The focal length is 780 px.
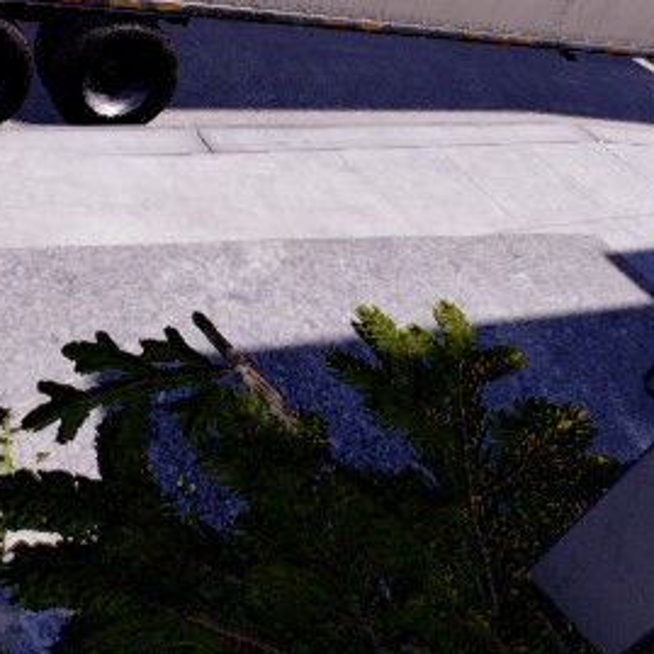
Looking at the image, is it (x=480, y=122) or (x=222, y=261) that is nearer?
(x=222, y=261)

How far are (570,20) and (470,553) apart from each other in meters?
8.28

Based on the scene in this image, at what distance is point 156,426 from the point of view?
352 centimetres

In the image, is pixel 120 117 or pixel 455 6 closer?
pixel 120 117

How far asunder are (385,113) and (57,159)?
451 centimetres

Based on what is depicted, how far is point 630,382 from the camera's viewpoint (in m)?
5.63

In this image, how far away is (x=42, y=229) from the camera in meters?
4.26

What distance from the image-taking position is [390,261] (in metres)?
5.47

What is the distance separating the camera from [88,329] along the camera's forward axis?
3770 mm

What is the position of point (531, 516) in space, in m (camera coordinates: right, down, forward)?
(0.37, 0.34, 1.58)

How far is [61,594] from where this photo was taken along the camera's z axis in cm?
121

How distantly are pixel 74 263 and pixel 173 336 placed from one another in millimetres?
2852

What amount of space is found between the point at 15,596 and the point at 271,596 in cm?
39

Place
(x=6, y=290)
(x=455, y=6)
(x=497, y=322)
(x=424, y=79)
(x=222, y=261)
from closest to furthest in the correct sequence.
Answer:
(x=6, y=290) < (x=222, y=261) < (x=497, y=322) < (x=455, y=6) < (x=424, y=79)

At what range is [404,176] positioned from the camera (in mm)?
6875

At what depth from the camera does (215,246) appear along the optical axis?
4.72m

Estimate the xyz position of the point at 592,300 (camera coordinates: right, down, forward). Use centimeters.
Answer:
(199, -24, 633)

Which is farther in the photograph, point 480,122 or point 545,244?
point 480,122

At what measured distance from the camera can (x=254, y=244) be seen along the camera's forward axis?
16.1ft

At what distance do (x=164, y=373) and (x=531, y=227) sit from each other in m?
6.11

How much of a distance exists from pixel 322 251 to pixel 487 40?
4062 millimetres

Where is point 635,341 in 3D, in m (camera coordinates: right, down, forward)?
(2.21, 0.06, 6.11)

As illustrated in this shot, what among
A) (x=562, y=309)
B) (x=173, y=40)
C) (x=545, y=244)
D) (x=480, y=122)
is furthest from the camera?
(x=480, y=122)
